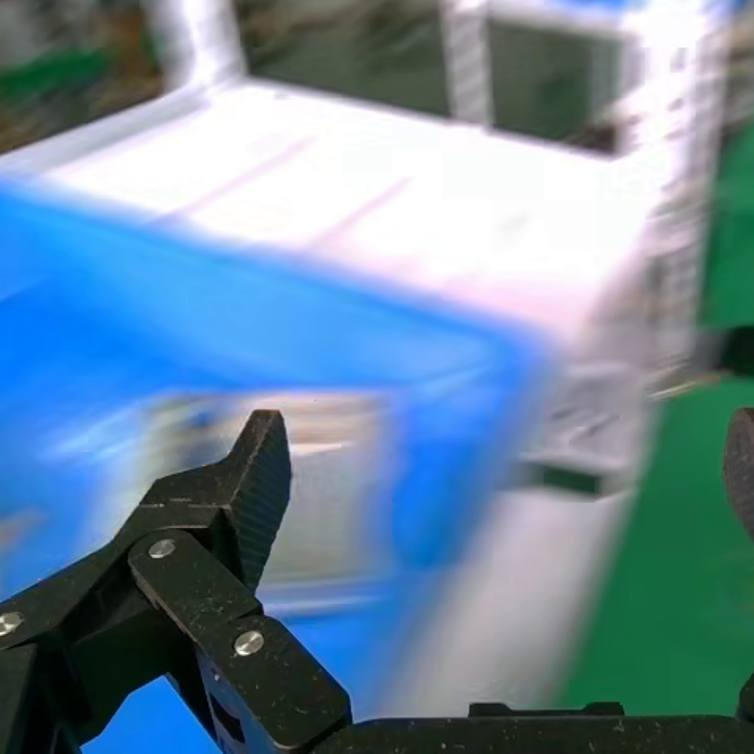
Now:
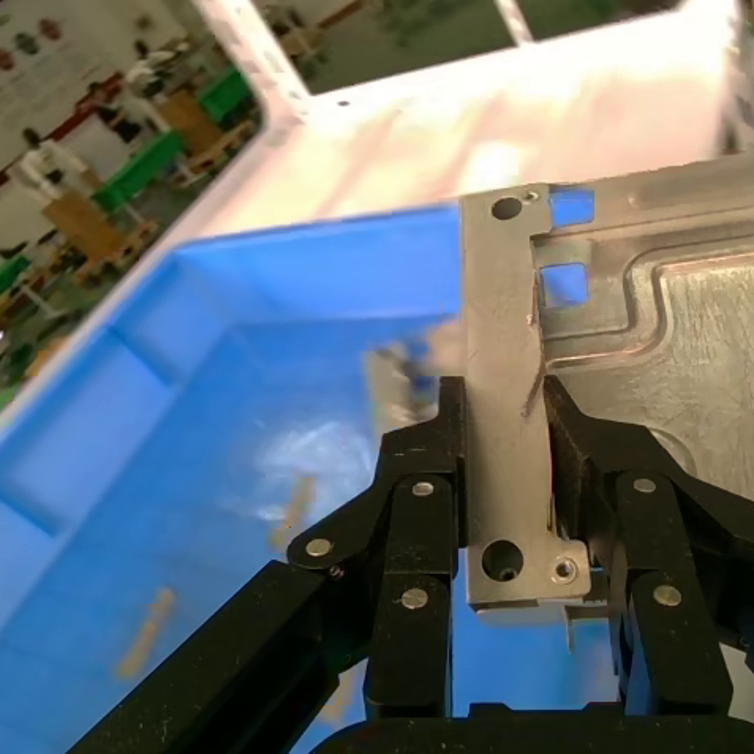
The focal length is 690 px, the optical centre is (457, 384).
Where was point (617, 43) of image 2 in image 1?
[550, 170]
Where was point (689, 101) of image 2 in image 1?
[594, 257]
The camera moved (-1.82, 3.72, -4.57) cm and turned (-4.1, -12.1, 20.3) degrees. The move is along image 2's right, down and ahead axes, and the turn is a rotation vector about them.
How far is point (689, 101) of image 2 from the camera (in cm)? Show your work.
Match in image 1: (594, 257)
Lens distortion: small
Corrected for the turn = (594, 257) rotated by (4.1, 12.1, -20.3) degrees = (688, 127)
Parallax in y = 127 - 101 = 26 px
Pixels from centre = 127 - 384 = -257 px
Depth = (focal length * move down - pixels from centre * move ahead) / parallax = (690 * 3.72 - (-257) * (-4.57)) / 26 = (2566.8 - 1174.49) / 26 = 1392.31 / 26 = 53.6 cm
